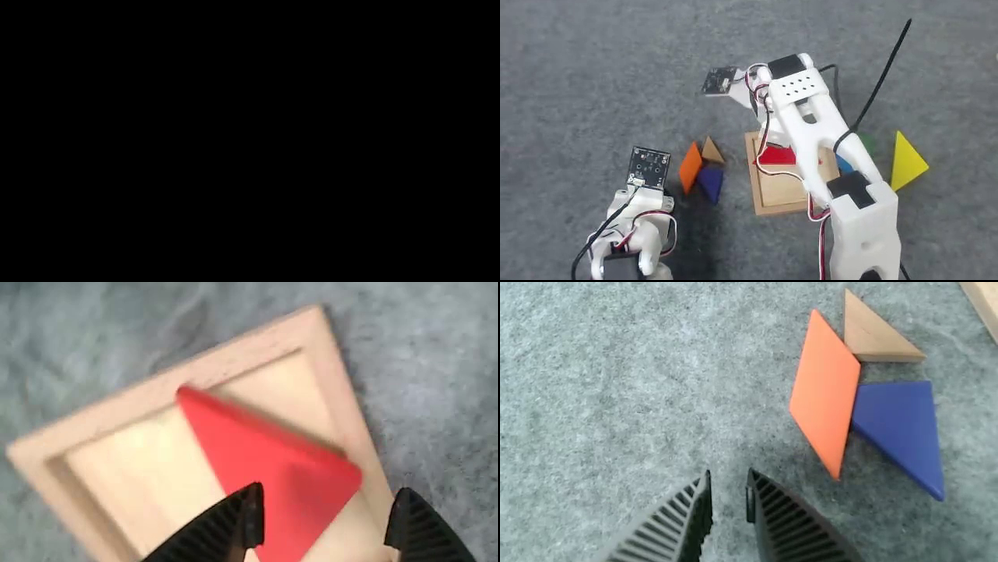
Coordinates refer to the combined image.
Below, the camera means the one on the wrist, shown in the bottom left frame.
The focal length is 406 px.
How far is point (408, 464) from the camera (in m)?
0.163
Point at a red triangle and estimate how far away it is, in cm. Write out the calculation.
Position in the image: (268, 479)
Endpoints: (224, 490), (316, 442)
Span in the image = √((316 - 224)² + (490 - 442)²) = 104 px
Physical span ≈ 4.0 cm
Distance from the camera = focal length × physical span / span in the image = 406 × 4.0 / 104 = 15.6 cm
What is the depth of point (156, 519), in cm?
17.3
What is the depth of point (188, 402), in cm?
14.0
